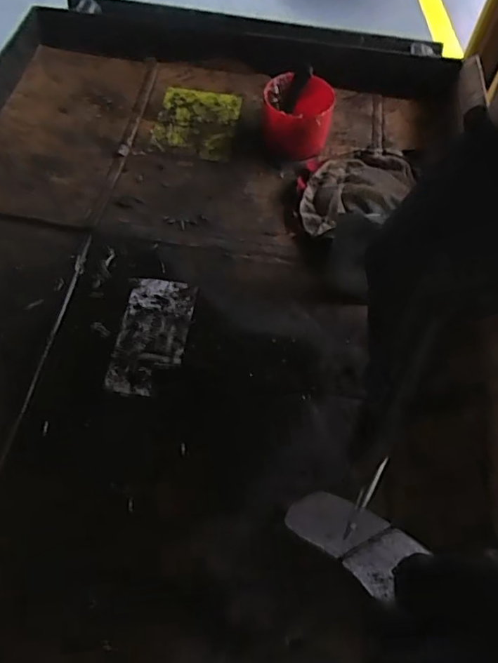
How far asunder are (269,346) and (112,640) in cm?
21.0

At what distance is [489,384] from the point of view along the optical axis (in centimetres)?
33.4

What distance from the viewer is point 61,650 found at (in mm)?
273

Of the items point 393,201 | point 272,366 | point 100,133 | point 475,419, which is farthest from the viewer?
point 100,133

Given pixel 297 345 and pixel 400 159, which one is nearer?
pixel 297 345

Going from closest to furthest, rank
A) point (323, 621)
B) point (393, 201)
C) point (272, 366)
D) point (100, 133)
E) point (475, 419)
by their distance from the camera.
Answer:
point (323, 621) < point (475, 419) < point (272, 366) < point (393, 201) < point (100, 133)

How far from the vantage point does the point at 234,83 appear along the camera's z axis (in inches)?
21.95

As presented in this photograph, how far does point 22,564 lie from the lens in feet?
0.950

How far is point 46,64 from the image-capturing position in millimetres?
552

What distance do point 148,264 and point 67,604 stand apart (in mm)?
246

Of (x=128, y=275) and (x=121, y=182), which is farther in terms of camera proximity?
(x=121, y=182)

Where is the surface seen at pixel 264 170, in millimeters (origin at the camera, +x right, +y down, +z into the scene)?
(14, -151, 486)

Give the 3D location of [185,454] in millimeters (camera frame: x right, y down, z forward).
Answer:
(-42, 81, 335)

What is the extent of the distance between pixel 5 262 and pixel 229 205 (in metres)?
0.191

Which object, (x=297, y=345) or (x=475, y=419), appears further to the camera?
(x=297, y=345)

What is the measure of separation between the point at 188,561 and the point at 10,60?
0.503 metres

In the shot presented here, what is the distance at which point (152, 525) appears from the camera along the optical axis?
1.013 feet

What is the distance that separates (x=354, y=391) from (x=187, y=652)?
19.0 cm

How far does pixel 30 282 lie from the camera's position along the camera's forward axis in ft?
1.305

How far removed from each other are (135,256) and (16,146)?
182mm

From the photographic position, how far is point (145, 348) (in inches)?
14.88

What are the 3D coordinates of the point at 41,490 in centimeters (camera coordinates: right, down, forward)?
(-12.8, 9.8, 31.3)

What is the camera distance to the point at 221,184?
18.69 inches
